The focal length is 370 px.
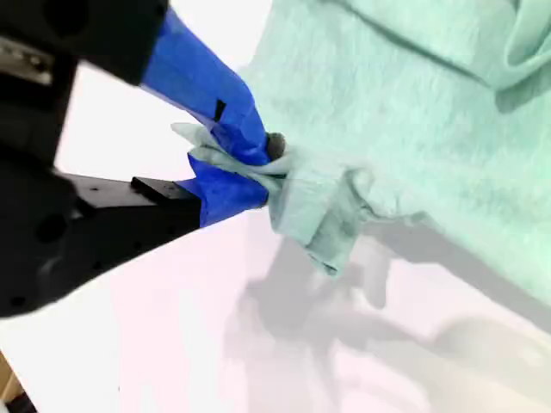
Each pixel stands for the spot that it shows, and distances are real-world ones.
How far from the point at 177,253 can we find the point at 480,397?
0.505ft

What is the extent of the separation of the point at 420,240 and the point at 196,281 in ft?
0.389

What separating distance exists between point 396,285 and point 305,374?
0.186ft

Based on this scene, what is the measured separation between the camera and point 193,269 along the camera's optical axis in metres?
0.196

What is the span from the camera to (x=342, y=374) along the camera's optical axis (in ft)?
0.464

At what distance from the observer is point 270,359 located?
160 mm

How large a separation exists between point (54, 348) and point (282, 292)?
204mm

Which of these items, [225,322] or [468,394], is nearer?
[468,394]

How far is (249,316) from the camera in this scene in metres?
0.170

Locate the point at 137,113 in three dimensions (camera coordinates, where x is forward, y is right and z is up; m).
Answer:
(0.236, -0.099, 0.059)

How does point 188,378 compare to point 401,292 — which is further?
point 188,378

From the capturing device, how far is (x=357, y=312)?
140mm

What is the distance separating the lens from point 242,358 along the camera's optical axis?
6.66 inches

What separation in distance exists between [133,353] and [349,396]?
13.5 cm

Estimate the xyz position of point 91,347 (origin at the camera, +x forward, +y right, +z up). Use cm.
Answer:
(23.9, -12.7, -10.3)

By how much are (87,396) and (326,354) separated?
0.590 ft

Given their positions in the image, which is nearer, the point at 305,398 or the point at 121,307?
the point at 305,398

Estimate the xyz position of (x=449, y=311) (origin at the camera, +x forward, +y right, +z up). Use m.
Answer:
(0.123, 0.051, -0.040)

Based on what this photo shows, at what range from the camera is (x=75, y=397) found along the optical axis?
243 mm

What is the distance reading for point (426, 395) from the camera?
0.406ft

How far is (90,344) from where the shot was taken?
9.44 inches
